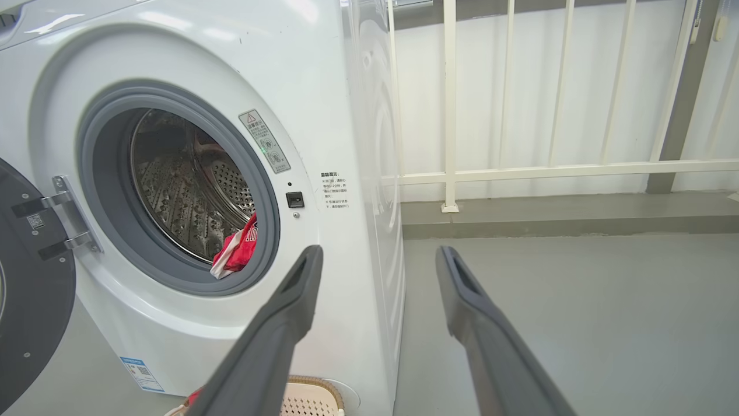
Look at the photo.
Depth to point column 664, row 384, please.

52.3 centimetres

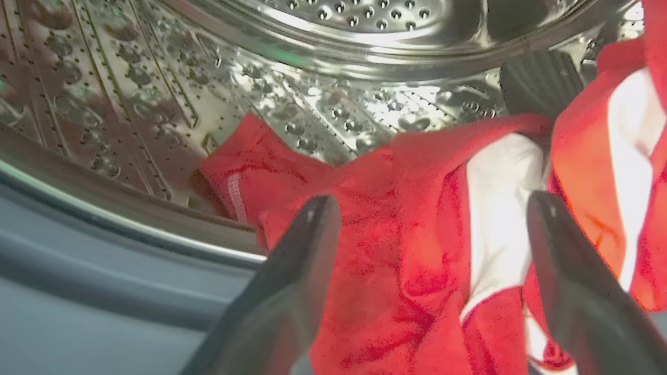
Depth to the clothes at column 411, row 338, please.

14.3 centimetres

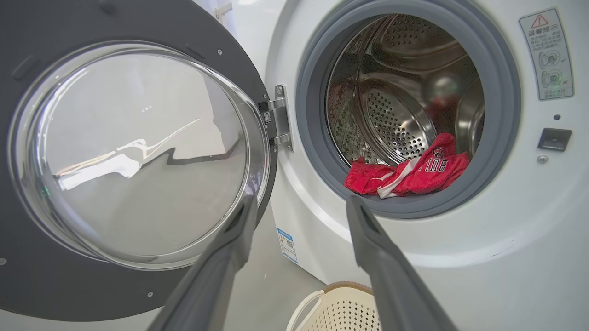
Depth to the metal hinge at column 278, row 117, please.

48.1 centimetres

